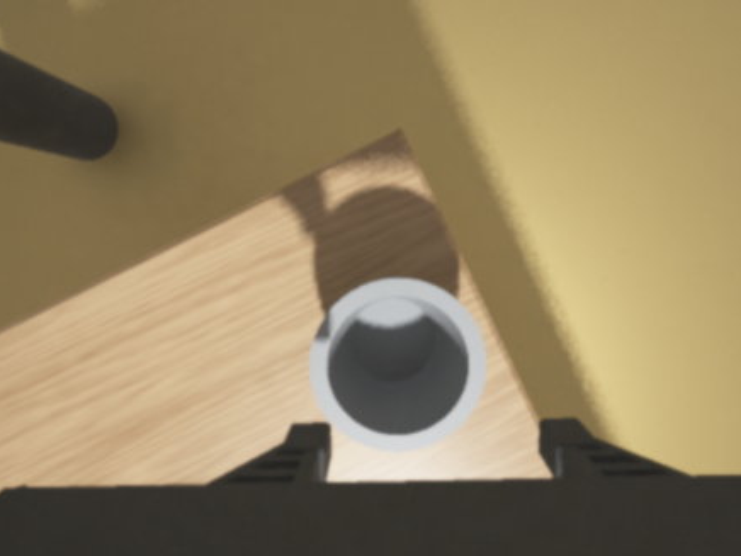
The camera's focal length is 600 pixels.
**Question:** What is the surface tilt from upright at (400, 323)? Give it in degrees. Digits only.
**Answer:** 90

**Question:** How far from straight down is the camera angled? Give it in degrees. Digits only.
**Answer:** 5

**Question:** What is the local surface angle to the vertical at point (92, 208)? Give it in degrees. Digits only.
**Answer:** 90

